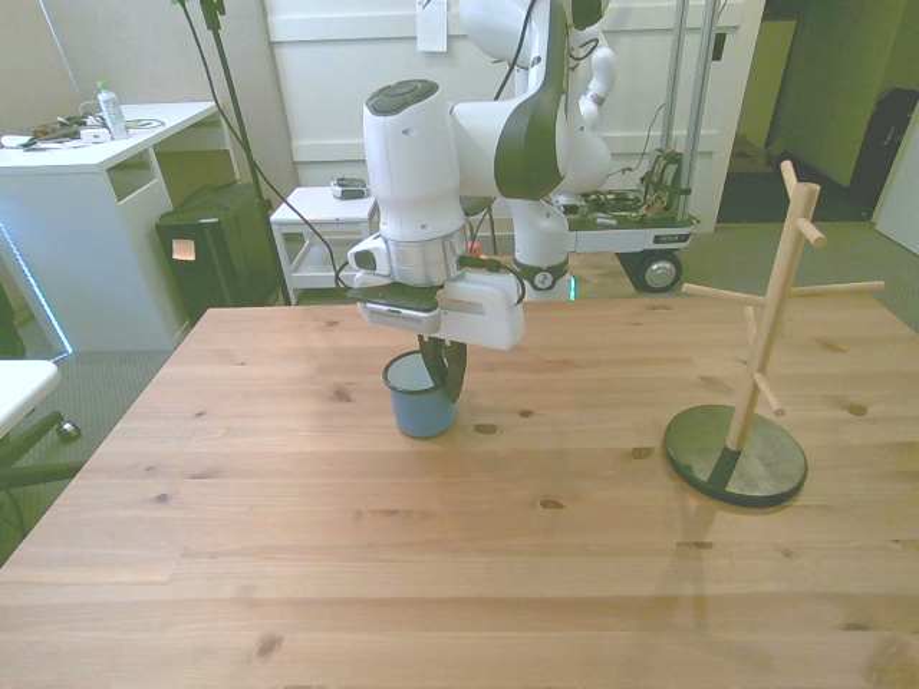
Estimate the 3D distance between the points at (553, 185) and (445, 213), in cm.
11.6
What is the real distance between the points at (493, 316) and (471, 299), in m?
0.029
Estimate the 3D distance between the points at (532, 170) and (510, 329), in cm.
15.7
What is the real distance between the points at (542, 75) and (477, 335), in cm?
27.4
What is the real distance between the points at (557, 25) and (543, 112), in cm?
14.0
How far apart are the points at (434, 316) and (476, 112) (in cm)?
21.1
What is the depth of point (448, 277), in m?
0.562
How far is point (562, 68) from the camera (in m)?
0.574
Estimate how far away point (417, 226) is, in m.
0.527
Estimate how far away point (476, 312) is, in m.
0.575
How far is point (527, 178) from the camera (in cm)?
53.9
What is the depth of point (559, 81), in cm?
56.5
